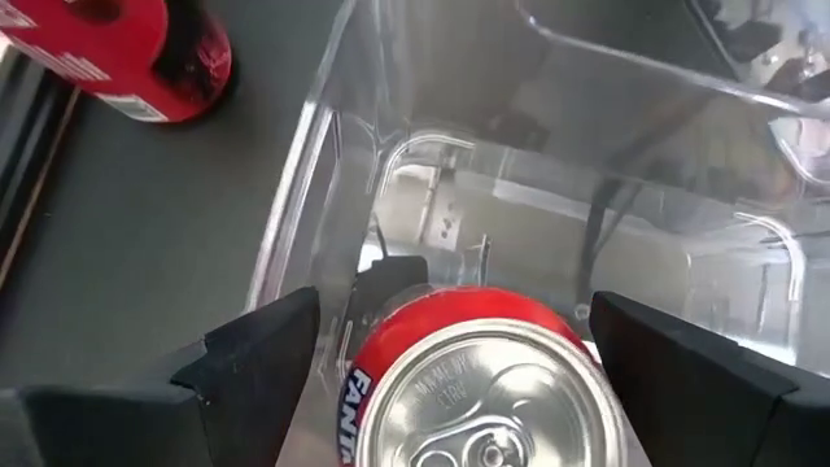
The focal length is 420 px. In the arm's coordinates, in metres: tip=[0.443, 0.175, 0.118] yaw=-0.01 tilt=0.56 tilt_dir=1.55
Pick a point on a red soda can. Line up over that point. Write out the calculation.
Red soda can: at (480, 391)
Spot straight below the gripper: (458, 310)
Offset right in the image: about 0.001 m
Offset up in the image: about -0.016 m
Image right, in the arm's axes = (cos(yaw), sin(yaw)) = (cos(-0.01), sin(-0.01)) = (1.000, -0.010)
Image up, in the arm's axes = (-sin(yaw), cos(yaw)) = (0.010, 1.000)
Move = offset right * image right + offset up * image up = 0.001 * (1.000, -0.010) + (-0.016) * (0.010, 1.000) = (0.001, -0.016) m
Target = tip + move = (0.443, 0.175) + (0.001, -0.016) = (0.444, 0.159) m
Distance to move = sqrt(0.001^2 + (-0.016)^2) = 0.016 m
Lined up before moving (within 0.02 m)? 0.016 < 0.02, so yes
